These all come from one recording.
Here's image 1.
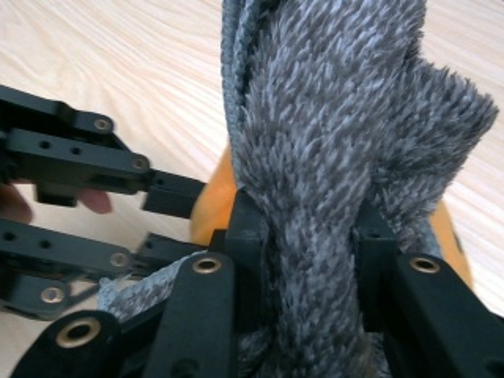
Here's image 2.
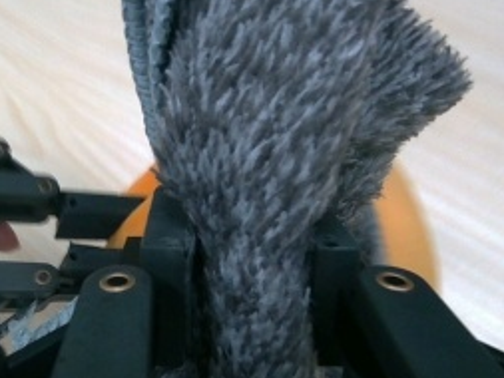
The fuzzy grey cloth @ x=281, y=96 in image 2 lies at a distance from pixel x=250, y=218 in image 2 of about 2.2 cm.
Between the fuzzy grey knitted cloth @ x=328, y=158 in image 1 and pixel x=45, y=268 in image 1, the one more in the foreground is the fuzzy grey knitted cloth @ x=328, y=158 in image 1.
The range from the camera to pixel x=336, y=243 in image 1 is 7.8 cm.
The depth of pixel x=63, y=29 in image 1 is 35.4 cm.
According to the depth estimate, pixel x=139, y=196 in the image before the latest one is 25.1 cm from the camera.
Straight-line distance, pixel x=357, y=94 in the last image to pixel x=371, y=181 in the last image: 3.3 cm.
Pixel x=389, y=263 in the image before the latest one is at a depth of 7.4 cm.
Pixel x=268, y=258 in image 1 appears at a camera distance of 8.3 cm.
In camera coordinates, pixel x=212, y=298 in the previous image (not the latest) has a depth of 6.3 cm.
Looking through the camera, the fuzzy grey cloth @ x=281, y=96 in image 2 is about 7.4 cm away.
